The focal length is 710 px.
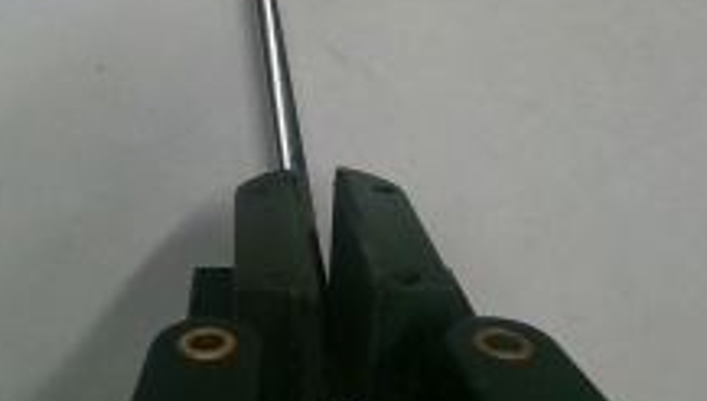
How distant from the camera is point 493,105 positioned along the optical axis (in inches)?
5.32

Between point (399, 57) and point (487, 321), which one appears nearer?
point (487, 321)

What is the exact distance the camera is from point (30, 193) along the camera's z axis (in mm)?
109

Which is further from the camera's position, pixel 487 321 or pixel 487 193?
pixel 487 193

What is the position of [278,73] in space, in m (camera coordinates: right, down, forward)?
(-0.014, -0.023, 0.127)

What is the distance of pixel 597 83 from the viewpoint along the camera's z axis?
0.143m

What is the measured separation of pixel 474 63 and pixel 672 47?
0.140 feet

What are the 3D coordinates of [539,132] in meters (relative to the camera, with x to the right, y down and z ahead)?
(0.033, -0.013, 0.135)

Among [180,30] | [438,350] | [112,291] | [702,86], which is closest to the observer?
[438,350]

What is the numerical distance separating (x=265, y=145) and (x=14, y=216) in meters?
0.043

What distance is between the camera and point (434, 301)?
76 mm

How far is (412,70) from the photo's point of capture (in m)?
0.134

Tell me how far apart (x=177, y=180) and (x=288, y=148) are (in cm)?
2.0

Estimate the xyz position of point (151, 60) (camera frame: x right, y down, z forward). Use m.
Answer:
(-0.036, -0.025, 0.123)

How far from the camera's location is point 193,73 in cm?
12.4

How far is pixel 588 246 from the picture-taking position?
5.05 inches

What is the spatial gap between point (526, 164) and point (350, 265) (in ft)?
0.189

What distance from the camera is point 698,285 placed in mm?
130

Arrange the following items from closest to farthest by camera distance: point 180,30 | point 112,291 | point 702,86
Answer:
1. point 112,291
2. point 180,30
3. point 702,86

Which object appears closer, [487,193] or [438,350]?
[438,350]

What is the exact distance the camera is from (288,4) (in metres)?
0.134

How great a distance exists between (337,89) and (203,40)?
26 millimetres
